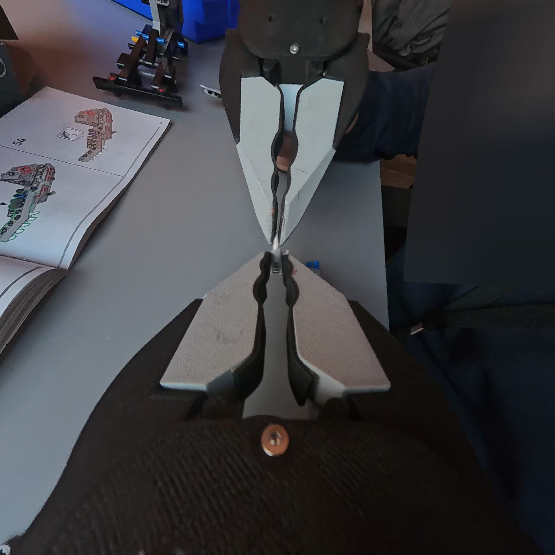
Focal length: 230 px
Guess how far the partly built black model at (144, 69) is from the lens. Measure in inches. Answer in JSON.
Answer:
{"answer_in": 10.9}
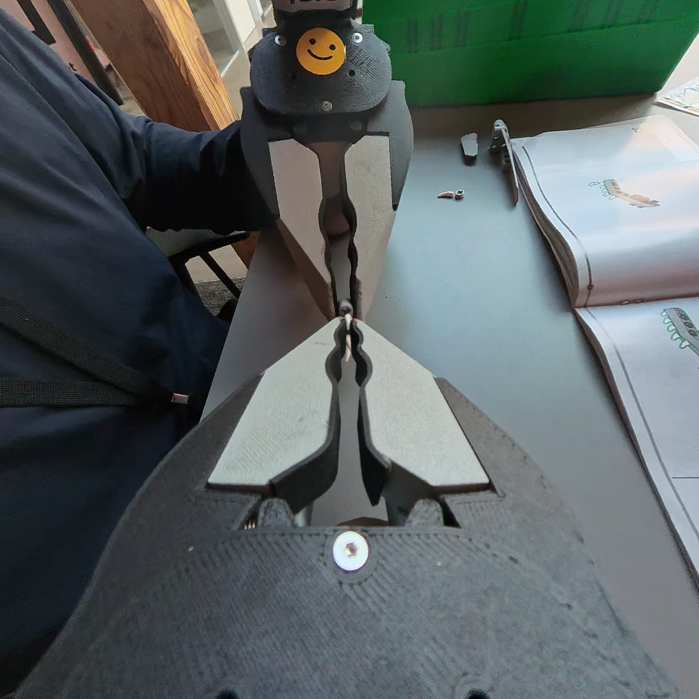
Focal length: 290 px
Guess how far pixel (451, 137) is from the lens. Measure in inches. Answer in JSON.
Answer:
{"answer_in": 11.9}
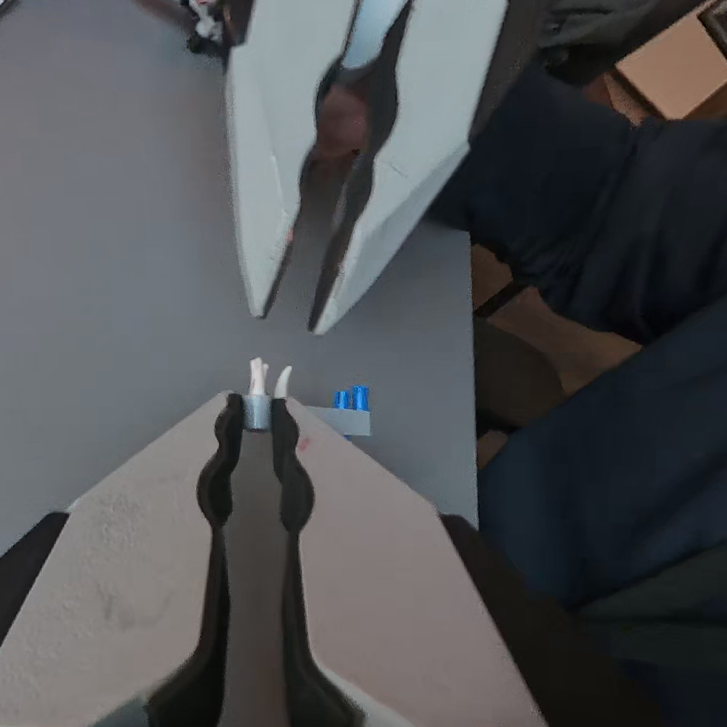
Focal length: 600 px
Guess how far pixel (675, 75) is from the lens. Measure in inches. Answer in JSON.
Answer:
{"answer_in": 182.1}
